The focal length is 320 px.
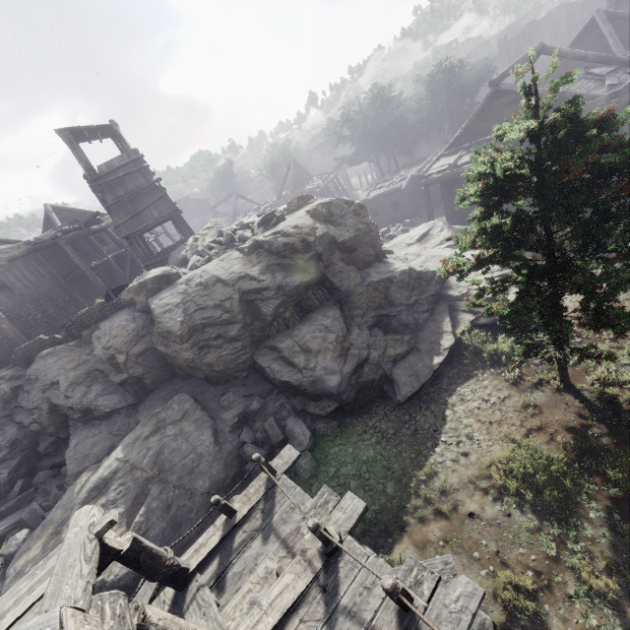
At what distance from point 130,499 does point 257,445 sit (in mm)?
4006

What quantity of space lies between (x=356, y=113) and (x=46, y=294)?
39.8 metres

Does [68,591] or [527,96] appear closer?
[68,591]

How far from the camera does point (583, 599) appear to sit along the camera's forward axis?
220 inches

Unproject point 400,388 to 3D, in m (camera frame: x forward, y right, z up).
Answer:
(10.86, 2.94, -2.53)

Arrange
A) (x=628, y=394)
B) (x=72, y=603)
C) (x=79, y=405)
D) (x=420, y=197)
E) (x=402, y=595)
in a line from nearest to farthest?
(x=72, y=603) → (x=402, y=595) → (x=628, y=394) → (x=79, y=405) → (x=420, y=197)

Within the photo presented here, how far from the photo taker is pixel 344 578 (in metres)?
4.99

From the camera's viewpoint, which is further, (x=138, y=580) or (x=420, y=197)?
(x=420, y=197)

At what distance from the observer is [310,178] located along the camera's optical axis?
41.3 m

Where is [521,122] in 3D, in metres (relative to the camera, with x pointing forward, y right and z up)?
(6.66, 4.36, 4.07)

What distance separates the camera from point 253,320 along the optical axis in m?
12.6

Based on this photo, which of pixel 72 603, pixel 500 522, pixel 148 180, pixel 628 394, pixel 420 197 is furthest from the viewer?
pixel 420 197

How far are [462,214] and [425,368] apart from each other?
1636 centimetres

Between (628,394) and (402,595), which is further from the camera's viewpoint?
(628,394)

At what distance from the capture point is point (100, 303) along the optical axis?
49.7ft

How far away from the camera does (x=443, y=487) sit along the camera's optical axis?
8109mm

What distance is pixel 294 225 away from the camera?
12633 millimetres

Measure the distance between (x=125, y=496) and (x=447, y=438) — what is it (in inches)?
383

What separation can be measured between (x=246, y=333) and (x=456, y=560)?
9219mm

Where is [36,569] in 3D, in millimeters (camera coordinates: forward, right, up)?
(4453, -3931, -3597)

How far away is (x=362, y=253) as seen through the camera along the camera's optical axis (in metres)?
14.4

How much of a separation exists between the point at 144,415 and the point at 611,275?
51.8 ft

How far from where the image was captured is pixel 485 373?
35.1 ft
